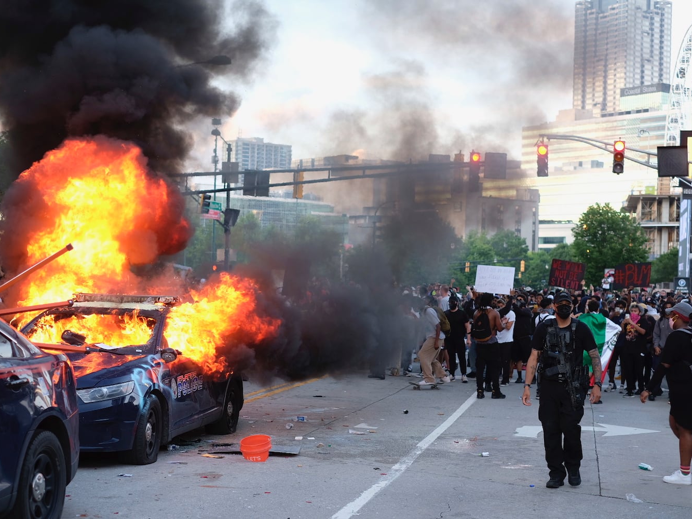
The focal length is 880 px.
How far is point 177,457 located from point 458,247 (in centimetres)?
1197

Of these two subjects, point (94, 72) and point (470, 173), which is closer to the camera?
point (94, 72)

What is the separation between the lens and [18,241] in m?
11.9

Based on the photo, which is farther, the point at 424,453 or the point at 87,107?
the point at 87,107

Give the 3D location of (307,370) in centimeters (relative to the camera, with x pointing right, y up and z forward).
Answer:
(-54, -154, 1231)

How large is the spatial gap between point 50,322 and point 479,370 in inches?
318

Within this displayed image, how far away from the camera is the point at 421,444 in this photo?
10216 mm

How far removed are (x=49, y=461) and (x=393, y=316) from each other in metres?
9.89

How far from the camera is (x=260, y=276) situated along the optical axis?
12.4m

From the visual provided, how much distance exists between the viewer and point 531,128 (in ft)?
69.9

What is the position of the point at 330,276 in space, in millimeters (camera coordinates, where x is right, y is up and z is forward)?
(-258, -280, 14677)

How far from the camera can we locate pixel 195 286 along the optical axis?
10877mm

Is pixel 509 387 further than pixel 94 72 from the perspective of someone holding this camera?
Yes

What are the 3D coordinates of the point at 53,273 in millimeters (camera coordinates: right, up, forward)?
(-3704, -181, 11261)

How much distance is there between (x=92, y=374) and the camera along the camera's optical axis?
8.02m

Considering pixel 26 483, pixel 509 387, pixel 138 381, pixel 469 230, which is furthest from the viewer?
pixel 469 230

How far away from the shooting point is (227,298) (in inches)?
410

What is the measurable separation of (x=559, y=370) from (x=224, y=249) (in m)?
24.6

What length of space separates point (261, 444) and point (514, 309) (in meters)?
10.2

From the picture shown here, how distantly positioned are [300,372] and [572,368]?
4.84 meters

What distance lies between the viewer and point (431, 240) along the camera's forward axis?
17.4 metres

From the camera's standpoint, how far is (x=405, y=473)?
841cm

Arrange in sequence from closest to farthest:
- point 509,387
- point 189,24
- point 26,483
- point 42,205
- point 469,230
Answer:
point 26,483, point 42,205, point 189,24, point 509,387, point 469,230
